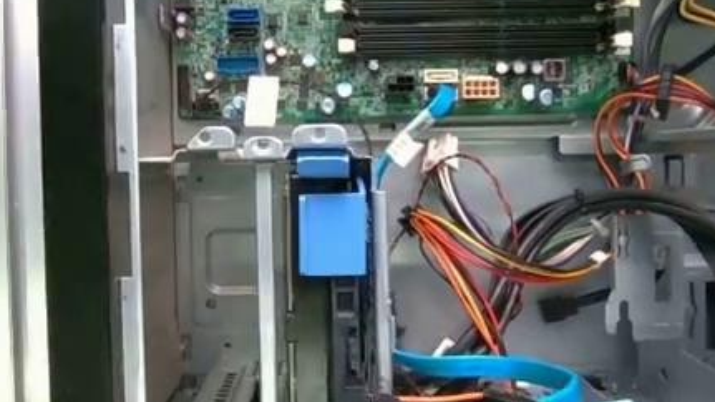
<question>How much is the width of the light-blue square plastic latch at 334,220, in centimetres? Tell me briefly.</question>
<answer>Around 2 cm, I'd say.</answer>
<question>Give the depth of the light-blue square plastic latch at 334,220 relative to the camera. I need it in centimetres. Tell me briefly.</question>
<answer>It's about 21 cm away.</answer>
